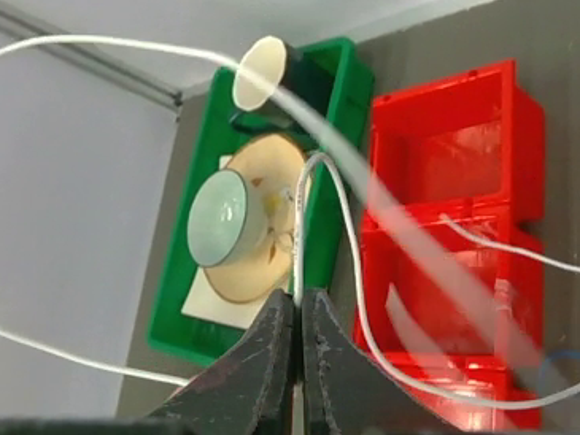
### Who's closer to the camera, the spot at x=374, y=202 or the spot at x=248, y=273? Tell me briefly.
That would be the spot at x=374, y=202.

### Identify the one closer to the camera: the spot at x=54, y=23 or the spot at x=444, y=183. Tell me briefly.
The spot at x=444, y=183 is nearer the lens.

### If you stretched a string from the spot at x=54, y=23 straight to the spot at x=27, y=404, how long would it be? Tell me briefly.
Best guess: 54.0 cm.

### Which one is less deep in the scene, the spot at x=27, y=404 or the spot at x=320, y=59? Tell me briefly.
The closer one is the spot at x=320, y=59.

### Give me the depth of the spot at x=407, y=18. Tell me briefly.
About 69.9 cm.

